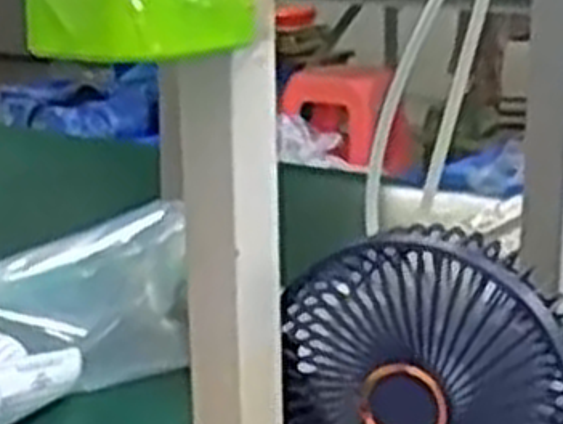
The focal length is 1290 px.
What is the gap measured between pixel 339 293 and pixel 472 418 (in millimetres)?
83

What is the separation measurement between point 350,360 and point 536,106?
0.306 metres

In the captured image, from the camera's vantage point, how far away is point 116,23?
1.511 ft

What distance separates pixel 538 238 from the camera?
843mm

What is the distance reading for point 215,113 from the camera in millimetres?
530

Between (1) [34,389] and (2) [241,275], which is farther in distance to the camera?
(1) [34,389]

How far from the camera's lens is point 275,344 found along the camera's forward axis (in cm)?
58.2

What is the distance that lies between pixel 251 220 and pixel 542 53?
335mm

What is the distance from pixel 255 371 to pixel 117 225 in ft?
1.351

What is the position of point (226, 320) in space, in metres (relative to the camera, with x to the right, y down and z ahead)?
(-0.024, 0.048, 0.564)

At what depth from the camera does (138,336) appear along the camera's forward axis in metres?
0.980

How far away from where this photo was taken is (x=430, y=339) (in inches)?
23.24

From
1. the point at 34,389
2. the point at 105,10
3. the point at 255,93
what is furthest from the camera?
the point at 34,389

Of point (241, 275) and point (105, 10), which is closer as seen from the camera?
point (105, 10)

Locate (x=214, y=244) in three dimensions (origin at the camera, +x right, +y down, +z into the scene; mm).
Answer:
(-29, 14, 550)

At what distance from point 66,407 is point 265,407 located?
13.44 inches

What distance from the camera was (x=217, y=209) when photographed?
1.787 feet

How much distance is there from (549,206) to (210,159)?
36.1 cm

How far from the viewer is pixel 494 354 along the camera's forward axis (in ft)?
1.942

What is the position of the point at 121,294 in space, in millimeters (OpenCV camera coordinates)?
(-121, 62, 962)

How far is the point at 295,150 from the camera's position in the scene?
7.023 feet

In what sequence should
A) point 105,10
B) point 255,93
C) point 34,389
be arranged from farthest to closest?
point 34,389 → point 255,93 → point 105,10
